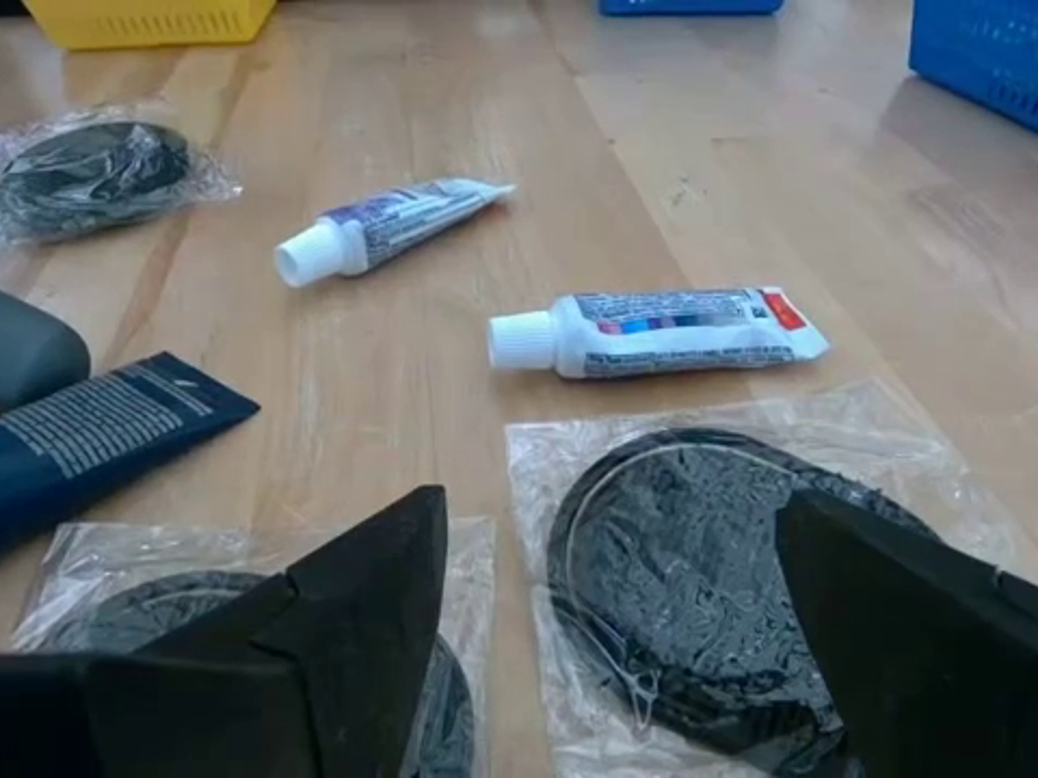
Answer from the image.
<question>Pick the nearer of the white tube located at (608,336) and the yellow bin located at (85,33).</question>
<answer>the white tube</answer>
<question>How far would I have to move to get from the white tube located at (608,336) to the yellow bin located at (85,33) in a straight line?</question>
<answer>45 cm</answer>
